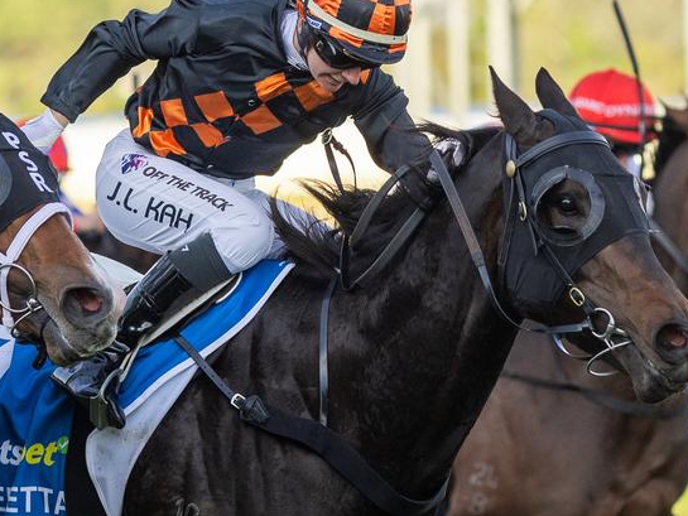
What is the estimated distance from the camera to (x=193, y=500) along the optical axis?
7.82 meters

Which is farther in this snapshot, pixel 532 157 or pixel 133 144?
pixel 133 144

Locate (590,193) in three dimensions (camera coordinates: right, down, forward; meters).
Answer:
(0.60, -0.16, 7.20)

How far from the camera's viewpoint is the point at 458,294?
25.2 feet

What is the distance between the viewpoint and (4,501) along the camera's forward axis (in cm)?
823

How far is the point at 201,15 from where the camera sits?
8436 millimetres

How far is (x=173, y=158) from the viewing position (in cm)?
877

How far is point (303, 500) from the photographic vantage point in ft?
25.1

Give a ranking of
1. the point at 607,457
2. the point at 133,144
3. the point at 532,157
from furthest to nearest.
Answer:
the point at 607,457 > the point at 133,144 > the point at 532,157

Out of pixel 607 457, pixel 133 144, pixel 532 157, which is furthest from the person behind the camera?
pixel 607 457

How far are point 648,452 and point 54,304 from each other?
4.57m

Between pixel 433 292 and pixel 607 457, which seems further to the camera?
pixel 607 457

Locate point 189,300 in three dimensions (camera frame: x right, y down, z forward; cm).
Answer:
(-43, 12, 821)

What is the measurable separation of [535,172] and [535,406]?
3.81 m

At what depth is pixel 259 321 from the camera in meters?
8.17

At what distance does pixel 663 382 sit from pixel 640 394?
0.10 metres

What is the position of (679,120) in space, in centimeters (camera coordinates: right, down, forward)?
(140, -58, 1232)

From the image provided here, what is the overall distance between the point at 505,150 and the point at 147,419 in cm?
126

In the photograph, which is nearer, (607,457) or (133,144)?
(133,144)

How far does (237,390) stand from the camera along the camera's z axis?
799cm

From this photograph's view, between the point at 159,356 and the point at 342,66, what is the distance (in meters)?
0.95

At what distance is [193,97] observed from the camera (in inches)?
337

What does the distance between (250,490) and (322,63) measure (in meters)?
1.24
